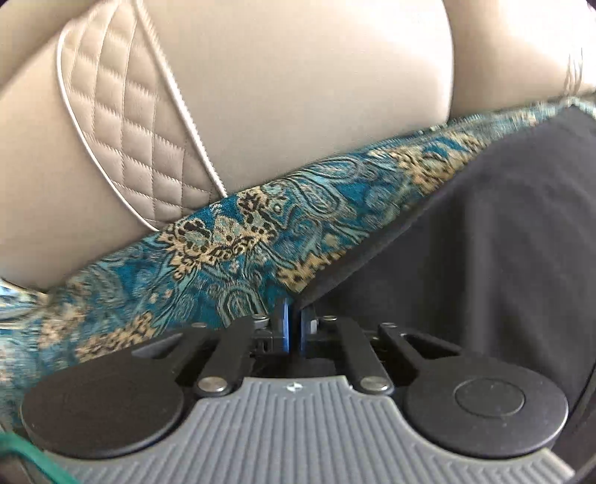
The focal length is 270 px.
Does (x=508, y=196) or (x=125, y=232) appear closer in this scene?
(x=508, y=196)

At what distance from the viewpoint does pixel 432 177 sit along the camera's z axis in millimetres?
215

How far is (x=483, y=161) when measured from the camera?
0.666 feet

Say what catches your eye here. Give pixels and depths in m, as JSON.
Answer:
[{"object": "small white diamond-shaped emblem", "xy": [293, 387], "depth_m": 0.056}, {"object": "cushion", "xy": [298, 93], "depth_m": 0.223}, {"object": "cover", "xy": [231, 253], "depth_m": 0.212}]

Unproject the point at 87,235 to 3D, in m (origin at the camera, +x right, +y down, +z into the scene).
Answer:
(-0.221, -0.001, 0.235)

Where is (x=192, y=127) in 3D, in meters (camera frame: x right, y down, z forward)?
(-0.086, -0.091, 0.209)

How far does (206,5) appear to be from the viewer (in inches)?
6.13

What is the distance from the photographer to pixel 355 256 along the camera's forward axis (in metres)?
0.162

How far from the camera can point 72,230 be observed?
22.6 centimetres

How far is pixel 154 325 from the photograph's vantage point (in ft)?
0.623

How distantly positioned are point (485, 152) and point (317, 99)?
168 millimetres

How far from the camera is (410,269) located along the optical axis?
160mm

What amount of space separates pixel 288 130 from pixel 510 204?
0.204 metres

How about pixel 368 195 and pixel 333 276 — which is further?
pixel 368 195

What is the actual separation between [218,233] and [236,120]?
0.098 m

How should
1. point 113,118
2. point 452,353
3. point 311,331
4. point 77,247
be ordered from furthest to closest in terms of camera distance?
point 77,247, point 113,118, point 311,331, point 452,353

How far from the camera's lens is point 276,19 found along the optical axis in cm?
17.9

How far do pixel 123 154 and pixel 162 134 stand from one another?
0.131 feet
